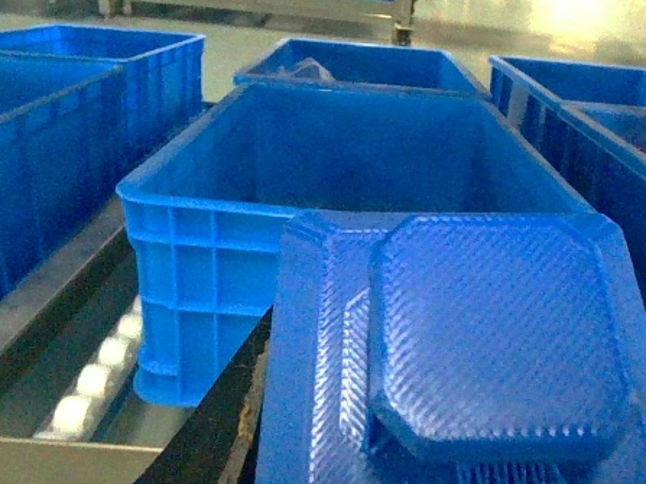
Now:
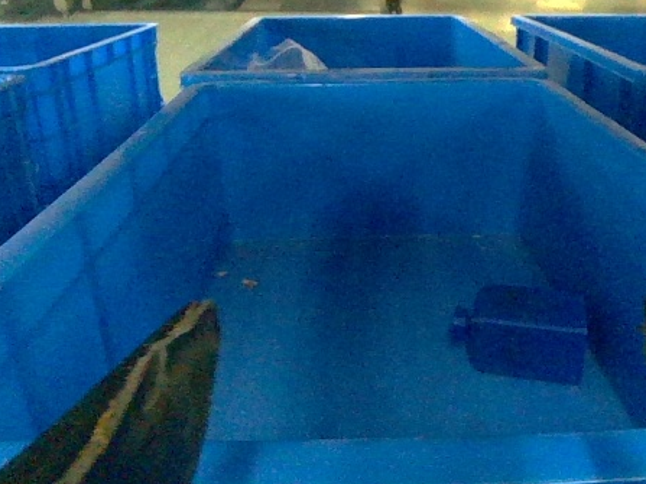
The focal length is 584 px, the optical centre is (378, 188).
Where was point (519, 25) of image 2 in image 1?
[493, 63]
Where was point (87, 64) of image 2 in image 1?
[158, 62]
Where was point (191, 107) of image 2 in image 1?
[242, 98]
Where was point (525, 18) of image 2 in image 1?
[499, 58]
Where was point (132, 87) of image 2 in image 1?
[183, 83]
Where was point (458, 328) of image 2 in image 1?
hidden
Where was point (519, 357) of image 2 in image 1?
hidden
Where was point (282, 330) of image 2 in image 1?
hidden
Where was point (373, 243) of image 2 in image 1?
[357, 206]
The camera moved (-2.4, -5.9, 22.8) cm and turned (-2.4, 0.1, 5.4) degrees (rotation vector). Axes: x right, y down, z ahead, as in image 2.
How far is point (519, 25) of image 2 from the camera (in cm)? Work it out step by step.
Match in image 1: (493, 63)
Lens distortion: small
With the camera's turn undone = (493, 63) rotated by (2.4, -0.1, -5.4) degrees = (480, 27)
Parallax in x = 480 − 519 = -39 px
Pixels from centre = 480 − 378 = 102 px
Depth = (focal length × move right − pixels from centre × move ahead) / parallax = (584 × (-2.4) − 102 × 22.8) / (-39) = (-1401.6 − 2325.6) / (-39) = -3727.2 / (-39) = 95.6 cm
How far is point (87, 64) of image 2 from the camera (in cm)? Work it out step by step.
Match in image 1: (158, 62)
Lens distortion: small
With the camera's turn undone = (158, 62) rotated by (2.4, -0.1, -5.4) degrees = (143, 58)
Parallax in x = 143 − 87 = 56 px
Pixels from centre = 143 − 378 = -235 px
Depth = (focal length × move right − pixels from centre × move ahead) / parallax = (584 × (-2.4) − (-235) × 22.8) / 56 = (-1401.6 − (-5358)) / 56 = 3956.4 / 56 = 70.7 cm
